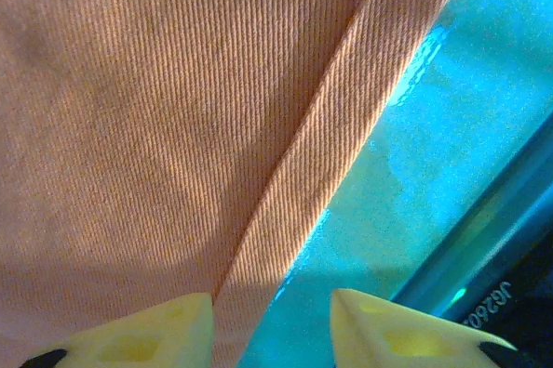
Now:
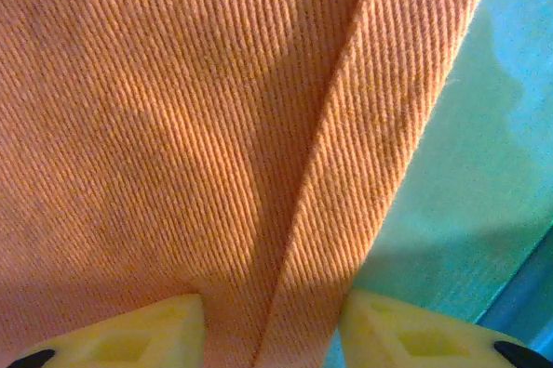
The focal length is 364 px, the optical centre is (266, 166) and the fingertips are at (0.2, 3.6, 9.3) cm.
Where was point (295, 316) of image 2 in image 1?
[234, 303]
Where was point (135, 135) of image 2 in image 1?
[148, 172]
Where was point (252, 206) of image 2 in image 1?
[217, 226]
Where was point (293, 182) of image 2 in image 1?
[246, 216]
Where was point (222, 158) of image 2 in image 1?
[202, 195]
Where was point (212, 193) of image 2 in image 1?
[193, 214]
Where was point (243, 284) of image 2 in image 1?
[202, 274]
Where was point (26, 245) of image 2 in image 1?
[46, 231]
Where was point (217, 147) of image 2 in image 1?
[201, 187]
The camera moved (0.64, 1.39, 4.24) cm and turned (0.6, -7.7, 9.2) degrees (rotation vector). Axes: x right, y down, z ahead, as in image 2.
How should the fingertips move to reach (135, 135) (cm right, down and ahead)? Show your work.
Same point in image 1: (148, 172)
Lens distortion: small
Corrected for the turn = (148, 172) rotated by (-0.6, 7.7, -9.2) degrees = (203, 190)
Disparity in x = 203 − 135 = 68 px
Pixels from centre = 203 − 266 = -63 px
Depth = (focal length × move right − pixels from centre × move ahead) / disparity = (364 × 0.64 − (-63) × 4.24) / 68 = (232.96 − (-267.12)) / 68 = 500.08 / 68 = 7.4 cm
Right of the camera = (x − centre x) × depth / focal length = (135 − 266) × 7.4 / 364 = -2.7 cm
Down from the camera = (y − centre y) × depth / focal length = (135 − 166) × 7.4 / 364 = -0.6 cm
Offset = (right, down, depth) − fingertips = (-2.7, -0.6, 7.4) − (0.2, 3.6, 9.3) = (-2.9, -4.2, -1.9) cm
Between the fingers? no
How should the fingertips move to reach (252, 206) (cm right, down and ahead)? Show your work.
Same point in image 1: (217, 226)
Lens distortion: small
Corrected for the turn = (217, 226) rotated by (-0.6, 7.7, -9.2) degrees = (276, 233)
Disparity in y = 233 − 206 = 27 px
Pixels from centre = 233 − 166 = 67 px
Depth = (focal length × move down − pixels from centre × move ahead) / disparity = (364 × 1.39 − 67 × 4.24) / 27 = (505.96 − 284.08) / 27 = 221.88 / 27 = 8.2 cm
Right of the camera = (x − centre x) × depth / focal length = (252 − 266) × 8.2 / 364 = -0.3 cm
Down from the camera = (y − centre y) × depth / focal length = (206 − 166) × 8.2 / 364 = 0.9 cm
Offset = (right, down, depth) − fingertips = (-0.3, 0.9, 8.2) − (0.2, 3.6, 9.3) = (-0.5, -2.7, -1.1) cm
Between the fingers? no
